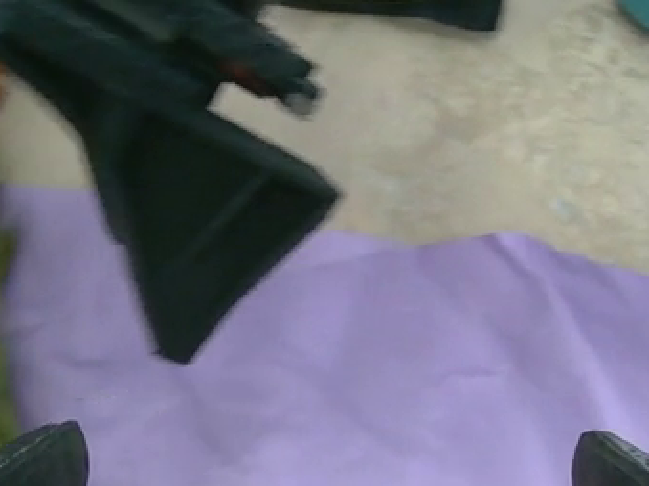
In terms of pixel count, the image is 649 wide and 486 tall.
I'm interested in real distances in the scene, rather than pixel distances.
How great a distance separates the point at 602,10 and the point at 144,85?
42.9cm

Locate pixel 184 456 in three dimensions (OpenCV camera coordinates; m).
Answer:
(-0.066, 0.102, 0.390)

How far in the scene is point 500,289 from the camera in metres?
0.431

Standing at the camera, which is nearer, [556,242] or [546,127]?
[556,242]

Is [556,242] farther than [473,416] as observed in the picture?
Yes

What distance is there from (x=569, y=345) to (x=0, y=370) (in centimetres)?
28.2

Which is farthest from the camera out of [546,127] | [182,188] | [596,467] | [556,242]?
[546,127]

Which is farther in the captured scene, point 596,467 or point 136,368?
point 136,368

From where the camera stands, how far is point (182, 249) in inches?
9.52

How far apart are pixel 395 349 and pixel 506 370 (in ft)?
0.191

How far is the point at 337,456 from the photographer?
0.394 m

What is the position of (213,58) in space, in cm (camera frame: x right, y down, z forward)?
(-3.1, -5.2, 24.1)

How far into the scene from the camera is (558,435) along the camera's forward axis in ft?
1.324

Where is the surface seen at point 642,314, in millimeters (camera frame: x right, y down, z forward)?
(170, 39, 431)

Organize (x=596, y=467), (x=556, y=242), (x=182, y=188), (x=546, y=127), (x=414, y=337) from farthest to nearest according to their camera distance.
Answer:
(x=546, y=127)
(x=556, y=242)
(x=414, y=337)
(x=182, y=188)
(x=596, y=467)

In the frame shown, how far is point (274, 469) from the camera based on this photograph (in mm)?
388

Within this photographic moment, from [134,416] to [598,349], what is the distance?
23.8 centimetres

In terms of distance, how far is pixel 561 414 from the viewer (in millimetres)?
409

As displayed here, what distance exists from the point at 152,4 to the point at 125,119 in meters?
0.032

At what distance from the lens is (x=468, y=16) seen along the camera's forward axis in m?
0.523

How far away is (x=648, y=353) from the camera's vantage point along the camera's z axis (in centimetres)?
42.3

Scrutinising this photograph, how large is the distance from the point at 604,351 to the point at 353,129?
191 mm

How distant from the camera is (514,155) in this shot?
0.487m
